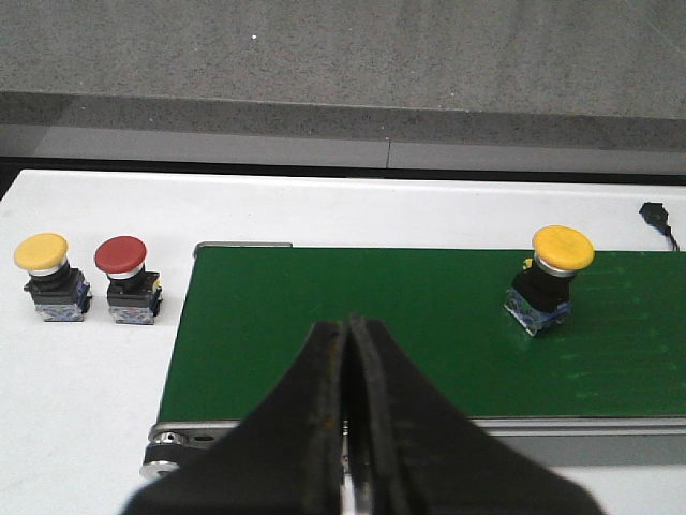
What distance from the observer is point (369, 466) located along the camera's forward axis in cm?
8.7

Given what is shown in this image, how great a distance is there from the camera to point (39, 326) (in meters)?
0.448

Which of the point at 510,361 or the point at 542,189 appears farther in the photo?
the point at 542,189

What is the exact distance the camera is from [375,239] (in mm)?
543

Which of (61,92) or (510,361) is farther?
(61,92)

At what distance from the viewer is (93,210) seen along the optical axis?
0.552 meters

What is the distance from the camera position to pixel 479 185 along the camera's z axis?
2.021 feet

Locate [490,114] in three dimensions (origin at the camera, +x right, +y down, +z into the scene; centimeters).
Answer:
(15.4, -12.6, 55.6)

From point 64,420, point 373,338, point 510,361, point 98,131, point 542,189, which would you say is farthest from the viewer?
point 542,189

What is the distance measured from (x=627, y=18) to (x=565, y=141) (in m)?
0.311

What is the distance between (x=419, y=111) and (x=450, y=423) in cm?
50.6

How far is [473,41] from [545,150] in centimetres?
18.2

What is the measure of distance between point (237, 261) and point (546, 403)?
24.5 centimetres

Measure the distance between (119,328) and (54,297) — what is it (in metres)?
0.057

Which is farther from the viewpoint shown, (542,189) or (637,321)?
(542,189)

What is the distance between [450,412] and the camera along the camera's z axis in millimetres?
78

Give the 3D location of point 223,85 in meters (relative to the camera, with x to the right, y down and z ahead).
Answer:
(-0.128, -0.158, 0.562)

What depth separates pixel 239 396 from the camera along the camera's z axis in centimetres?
33.6

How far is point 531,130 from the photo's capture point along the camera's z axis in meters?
0.573

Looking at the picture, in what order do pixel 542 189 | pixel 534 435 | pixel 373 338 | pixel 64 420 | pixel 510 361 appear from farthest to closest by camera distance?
pixel 542 189 > pixel 64 420 > pixel 510 361 > pixel 534 435 > pixel 373 338

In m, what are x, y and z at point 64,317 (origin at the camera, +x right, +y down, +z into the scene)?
(-0.236, 0.070, 0.447)

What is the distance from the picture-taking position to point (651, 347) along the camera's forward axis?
0.379m

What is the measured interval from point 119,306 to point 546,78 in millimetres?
512
